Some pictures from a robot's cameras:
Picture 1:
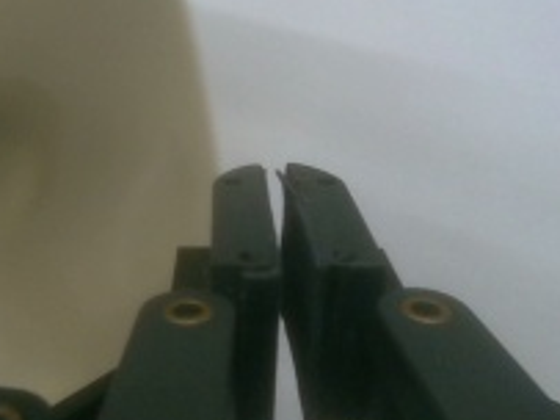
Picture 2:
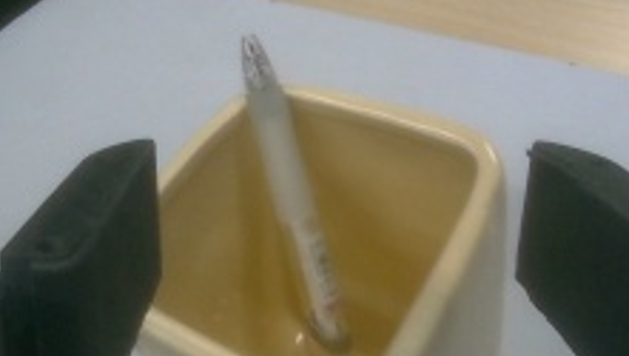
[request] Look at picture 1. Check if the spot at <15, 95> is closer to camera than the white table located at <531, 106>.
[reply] yes
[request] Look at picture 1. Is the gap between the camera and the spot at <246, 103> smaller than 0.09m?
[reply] no
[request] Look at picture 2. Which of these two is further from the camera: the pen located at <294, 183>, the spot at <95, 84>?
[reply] the spot at <95, 84>
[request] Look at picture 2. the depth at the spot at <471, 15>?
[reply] 0.40m
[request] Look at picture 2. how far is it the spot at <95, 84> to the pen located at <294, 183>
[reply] 0.27m
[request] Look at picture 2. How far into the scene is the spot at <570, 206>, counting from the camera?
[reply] 0.09m
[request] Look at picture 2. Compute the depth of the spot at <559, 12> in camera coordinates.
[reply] 0.39m
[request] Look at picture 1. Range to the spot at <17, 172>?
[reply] 0.08m
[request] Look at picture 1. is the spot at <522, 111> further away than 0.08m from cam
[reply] yes
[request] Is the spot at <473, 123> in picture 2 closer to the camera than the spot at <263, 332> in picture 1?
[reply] no
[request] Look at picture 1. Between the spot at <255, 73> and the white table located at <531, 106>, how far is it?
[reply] 0.09m
